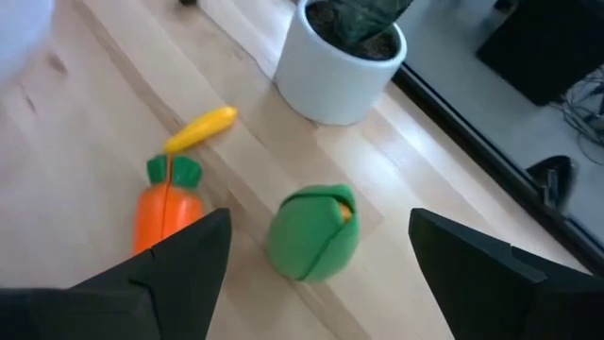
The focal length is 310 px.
The gripper's remaining advance to be level with the toy carrot @ (171,207) is 5 centimeters.
Measured from the fingertips in the gripper frame, the green toy lies 0 centimeters to the left, 3 centimeters down and 3 centimeters forward.
To reach the toy carrot @ (171,207), the hand has to go left.
